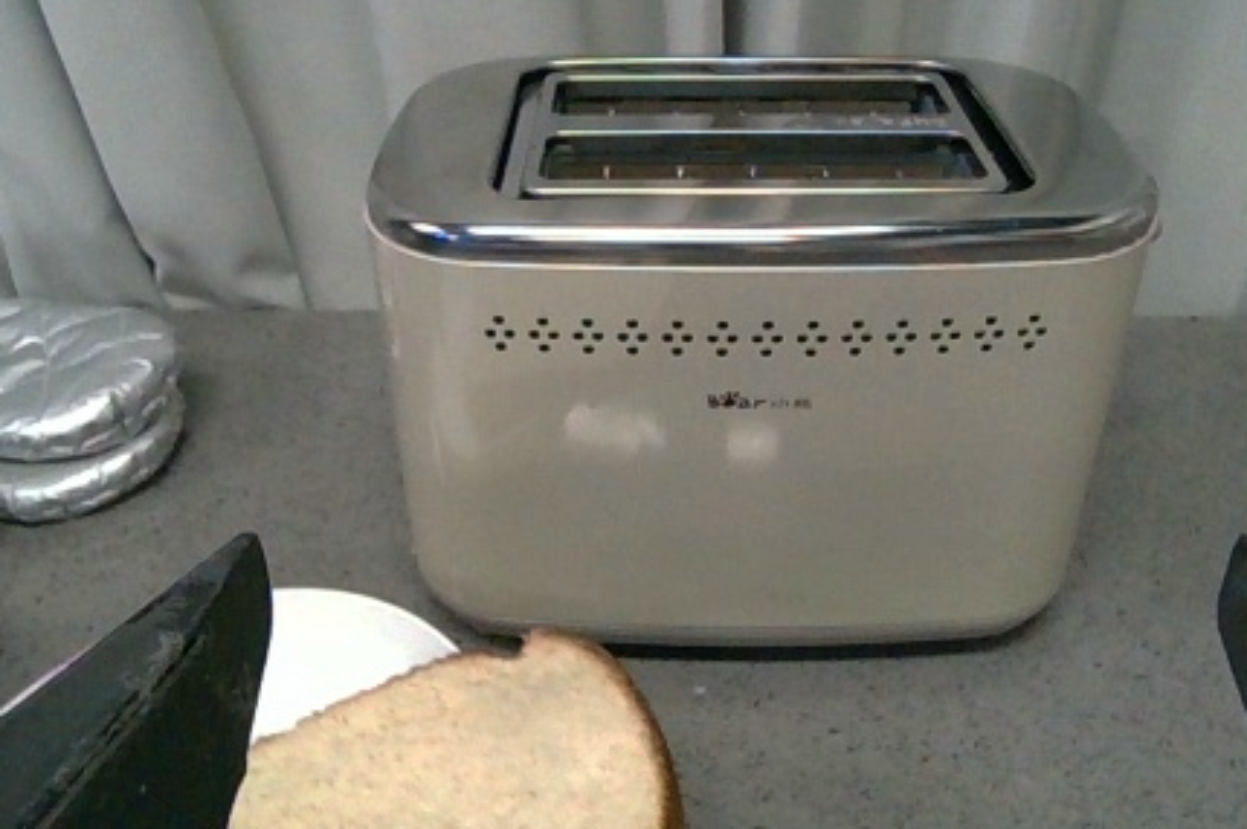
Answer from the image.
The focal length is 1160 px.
the toaster how wide
A) 130 millimetres
B) 233 millimetres
C) 420 millimetres
B
Can you estimate how far the toaster near (758, 381) is from the bread near (450, 815)?
A) 152 millimetres
B) 240 millimetres
C) 380 millimetres
A
Need the farther of the bread and the toaster from the camera.
A) the toaster
B) the bread
A
